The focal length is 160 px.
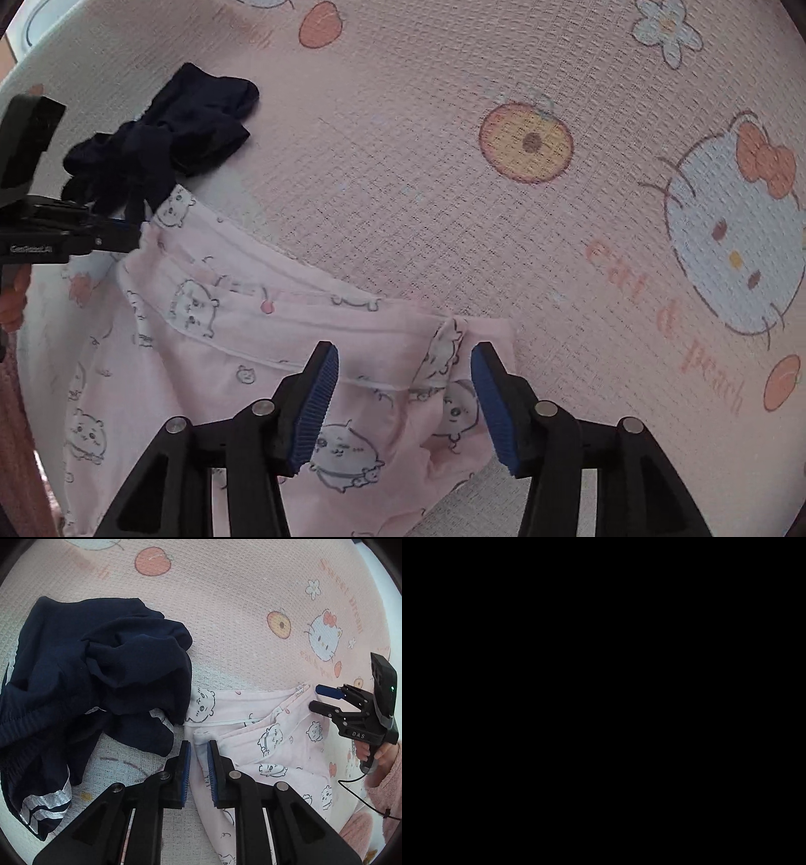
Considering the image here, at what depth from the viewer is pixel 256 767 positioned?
0.13 m

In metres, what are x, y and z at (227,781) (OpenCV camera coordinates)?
(0.014, 0.037, 0.068)

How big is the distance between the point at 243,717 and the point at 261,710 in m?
0.03

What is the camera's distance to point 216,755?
8.8cm

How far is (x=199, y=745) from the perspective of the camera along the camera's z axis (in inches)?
4.66

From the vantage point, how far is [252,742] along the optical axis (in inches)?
5.27

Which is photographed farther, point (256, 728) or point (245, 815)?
point (256, 728)

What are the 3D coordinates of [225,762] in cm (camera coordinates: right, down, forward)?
(1.5, 3.3, 8.3)

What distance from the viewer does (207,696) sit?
5.26 inches

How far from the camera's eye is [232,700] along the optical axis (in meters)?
0.14

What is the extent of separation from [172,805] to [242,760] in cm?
8.8

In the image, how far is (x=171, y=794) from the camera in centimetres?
6.0

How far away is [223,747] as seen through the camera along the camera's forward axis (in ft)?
0.41

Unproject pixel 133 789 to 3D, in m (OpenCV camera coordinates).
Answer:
(-0.032, 0.041, 0.062)

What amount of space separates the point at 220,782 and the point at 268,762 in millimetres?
95

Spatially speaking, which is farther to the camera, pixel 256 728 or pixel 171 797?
pixel 256 728

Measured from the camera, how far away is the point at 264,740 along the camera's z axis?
0.457ft

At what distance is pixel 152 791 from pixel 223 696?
0.10 m

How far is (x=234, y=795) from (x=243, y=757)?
0.07 m

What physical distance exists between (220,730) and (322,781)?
0.15m
